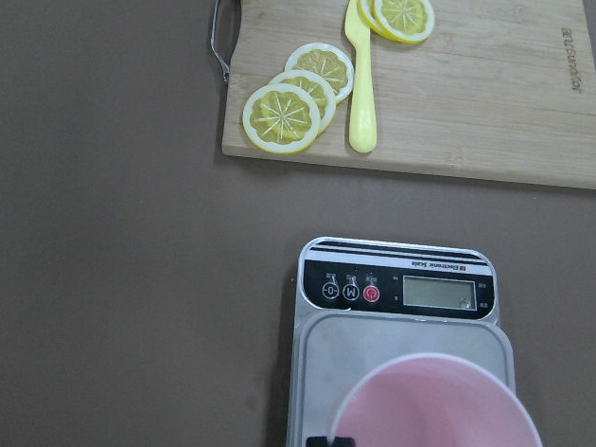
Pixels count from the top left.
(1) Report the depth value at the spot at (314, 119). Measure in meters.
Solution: It's about 0.336m away.
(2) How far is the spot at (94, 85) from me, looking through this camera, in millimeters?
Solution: The camera is 351mm from the spot at (94, 85).
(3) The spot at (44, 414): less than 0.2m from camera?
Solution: No.
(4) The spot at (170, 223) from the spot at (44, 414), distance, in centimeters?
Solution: ~14.7cm
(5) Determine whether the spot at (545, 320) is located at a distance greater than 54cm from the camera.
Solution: No.
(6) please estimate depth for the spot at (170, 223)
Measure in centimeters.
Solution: It's 32.6cm away.
